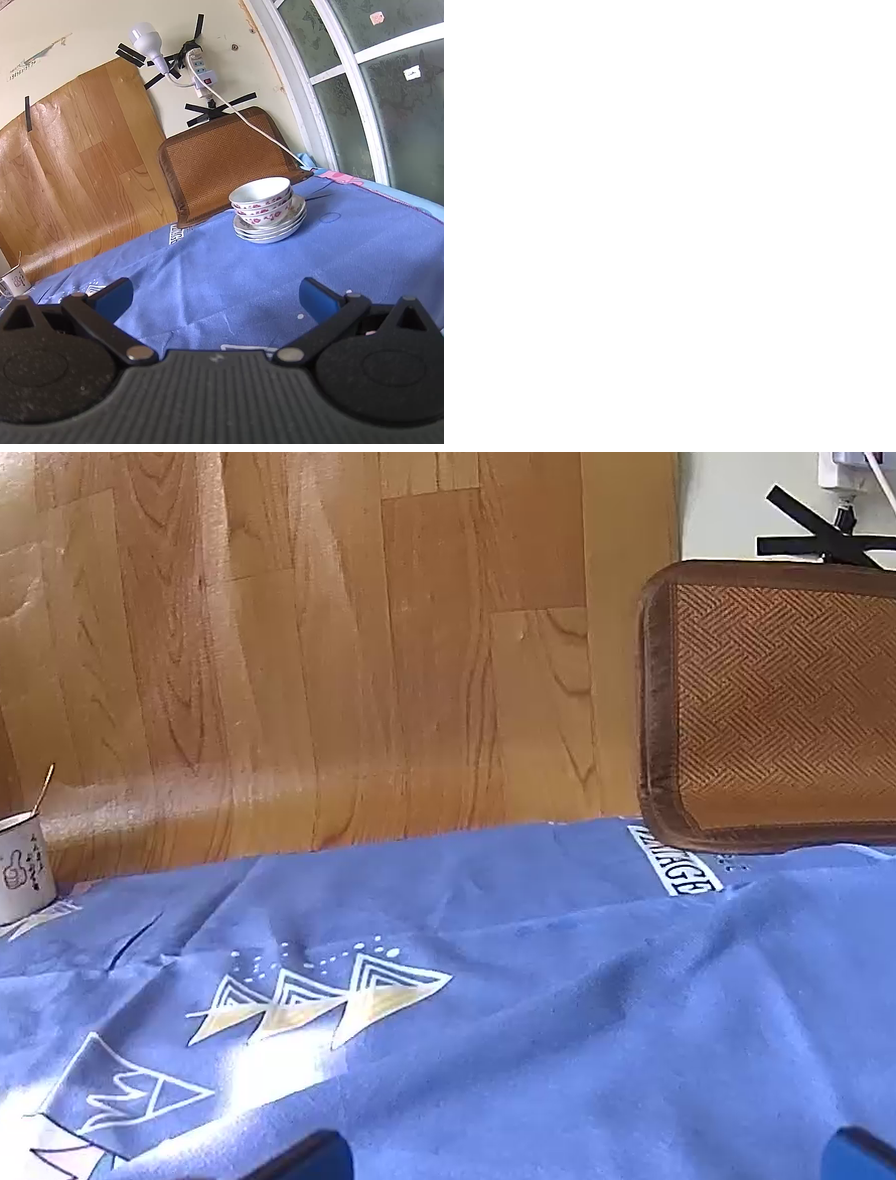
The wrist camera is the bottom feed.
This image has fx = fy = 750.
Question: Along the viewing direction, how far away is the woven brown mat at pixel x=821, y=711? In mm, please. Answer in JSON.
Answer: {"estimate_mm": 624}

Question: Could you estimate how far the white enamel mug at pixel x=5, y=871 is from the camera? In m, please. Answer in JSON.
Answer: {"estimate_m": 0.602}

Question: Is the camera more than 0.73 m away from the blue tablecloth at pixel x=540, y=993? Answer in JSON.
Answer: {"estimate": false}

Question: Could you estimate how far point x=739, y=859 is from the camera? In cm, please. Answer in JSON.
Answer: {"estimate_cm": 48.2}

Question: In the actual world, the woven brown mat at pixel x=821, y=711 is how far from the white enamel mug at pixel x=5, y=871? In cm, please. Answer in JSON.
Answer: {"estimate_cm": 75.8}

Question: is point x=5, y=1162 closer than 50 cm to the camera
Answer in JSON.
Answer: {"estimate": true}

